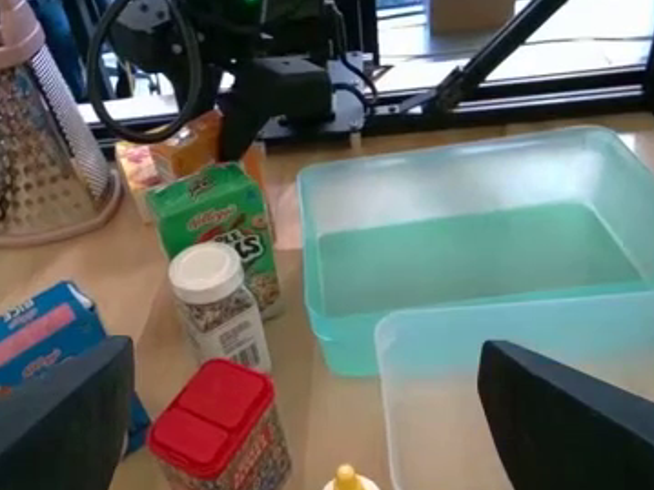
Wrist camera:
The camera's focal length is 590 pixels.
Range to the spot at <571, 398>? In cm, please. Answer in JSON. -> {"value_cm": 8.5}
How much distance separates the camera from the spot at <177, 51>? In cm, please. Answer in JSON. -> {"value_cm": 38.2}
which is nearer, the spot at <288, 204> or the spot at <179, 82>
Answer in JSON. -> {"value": "spot at <179, 82>"}
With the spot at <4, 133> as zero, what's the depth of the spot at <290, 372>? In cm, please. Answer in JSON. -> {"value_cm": -9.8}
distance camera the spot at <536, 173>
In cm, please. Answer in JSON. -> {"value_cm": 53.8}
